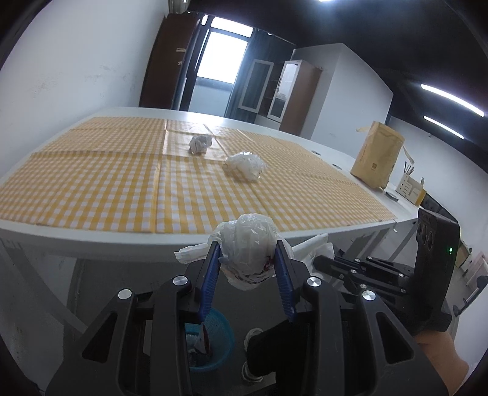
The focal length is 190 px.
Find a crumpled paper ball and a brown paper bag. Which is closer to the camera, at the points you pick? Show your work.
Crumpled paper ball: pixel (200, 144), depth ≈ 47.3 cm
Brown paper bag: pixel (377, 154), depth ≈ 75.5 cm
Comparison: 47.3 < 75.5
Answer: crumpled paper ball
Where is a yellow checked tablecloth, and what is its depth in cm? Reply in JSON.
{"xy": [122, 183], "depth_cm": 27.5}
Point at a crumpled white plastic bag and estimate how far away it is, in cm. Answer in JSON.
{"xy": [249, 244], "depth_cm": 11.3}
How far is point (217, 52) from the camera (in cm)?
280.0
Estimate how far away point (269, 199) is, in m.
0.378
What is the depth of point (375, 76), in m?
2.180
